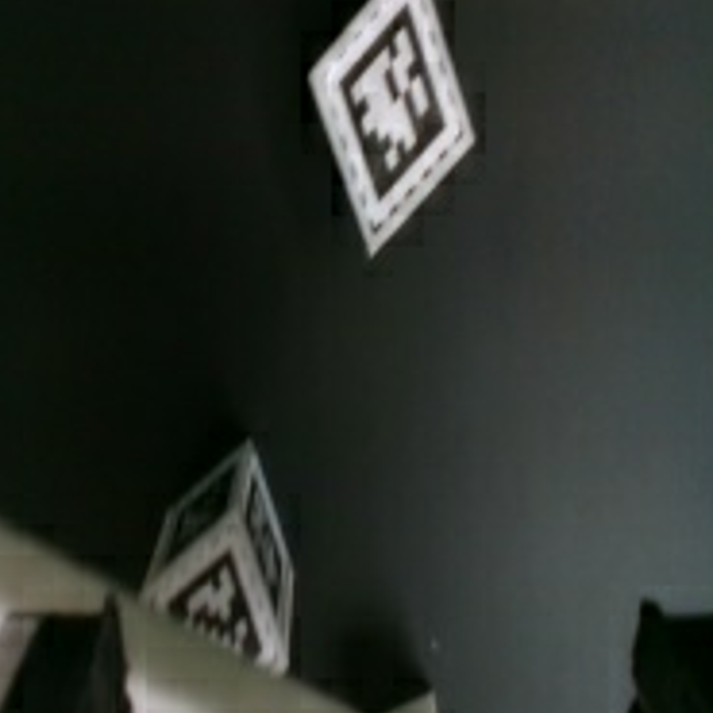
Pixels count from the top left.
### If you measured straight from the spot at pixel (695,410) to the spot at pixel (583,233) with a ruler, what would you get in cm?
5.2

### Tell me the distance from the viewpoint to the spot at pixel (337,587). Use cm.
20.5

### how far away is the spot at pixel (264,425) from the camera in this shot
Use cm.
19.4

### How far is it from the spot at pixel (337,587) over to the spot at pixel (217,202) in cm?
8.1

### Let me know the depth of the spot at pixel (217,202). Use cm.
18.3

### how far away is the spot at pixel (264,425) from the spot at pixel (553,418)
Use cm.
9.3

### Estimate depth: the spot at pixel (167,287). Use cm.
18.6

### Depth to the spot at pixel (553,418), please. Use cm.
20.0

